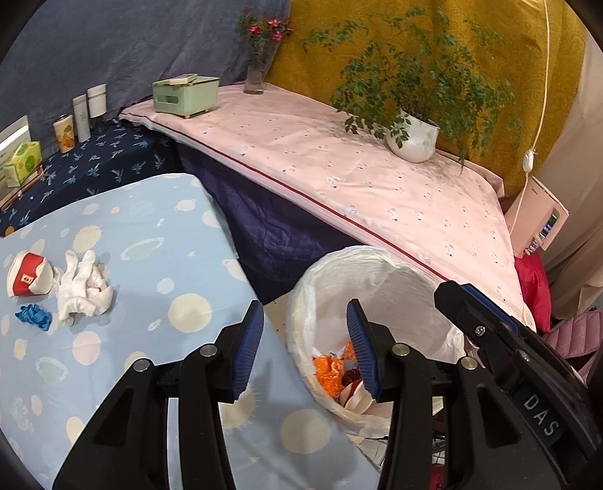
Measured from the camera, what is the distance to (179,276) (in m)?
0.27

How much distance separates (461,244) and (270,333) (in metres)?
0.39

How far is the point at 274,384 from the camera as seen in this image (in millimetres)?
210

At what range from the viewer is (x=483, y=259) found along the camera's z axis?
37.8 cm

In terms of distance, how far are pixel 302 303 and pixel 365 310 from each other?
0.20m

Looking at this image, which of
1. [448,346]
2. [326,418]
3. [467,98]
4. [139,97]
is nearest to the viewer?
[326,418]

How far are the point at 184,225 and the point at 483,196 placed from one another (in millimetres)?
853

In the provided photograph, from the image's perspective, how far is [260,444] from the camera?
16.2 cm

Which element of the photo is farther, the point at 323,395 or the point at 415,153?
the point at 415,153

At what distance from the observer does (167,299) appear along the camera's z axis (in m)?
0.25

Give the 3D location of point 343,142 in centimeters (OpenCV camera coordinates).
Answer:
(11.6, -28.2, 60.6)

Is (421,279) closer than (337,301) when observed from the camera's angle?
Yes

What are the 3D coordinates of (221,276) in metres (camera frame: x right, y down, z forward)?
(-0.103, 0.040, 0.289)

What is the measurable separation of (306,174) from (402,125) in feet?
1.22

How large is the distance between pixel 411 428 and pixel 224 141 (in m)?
0.54

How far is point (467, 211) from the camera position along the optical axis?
19.88 inches

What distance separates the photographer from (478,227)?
467 mm

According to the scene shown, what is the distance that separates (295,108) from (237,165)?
0.51m

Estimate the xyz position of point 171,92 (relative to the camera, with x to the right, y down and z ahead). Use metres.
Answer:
(-0.375, -0.438, 0.500)

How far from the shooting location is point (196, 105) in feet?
1.84

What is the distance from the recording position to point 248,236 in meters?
0.81

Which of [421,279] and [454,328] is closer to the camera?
[454,328]

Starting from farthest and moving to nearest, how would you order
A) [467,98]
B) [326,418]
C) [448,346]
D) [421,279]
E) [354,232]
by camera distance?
1. [467,98]
2. [354,232]
3. [421,279]
4. [448,346]
5. [326,418]
